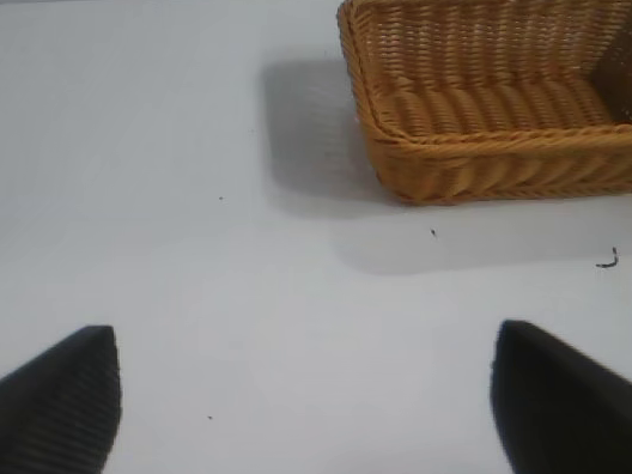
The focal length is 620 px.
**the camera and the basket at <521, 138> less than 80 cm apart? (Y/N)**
Y.

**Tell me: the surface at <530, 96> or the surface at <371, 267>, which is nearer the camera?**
The surface at <371, 267>.

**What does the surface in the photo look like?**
It is a plain, pale surface with a few small dark marks on it.

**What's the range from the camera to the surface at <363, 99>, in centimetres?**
39 cm.

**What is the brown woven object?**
It is a wicker-style basket.

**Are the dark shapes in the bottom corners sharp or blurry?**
The dark shapes in the bottom corners are blurry.

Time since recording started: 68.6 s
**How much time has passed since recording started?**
68.6 seconds

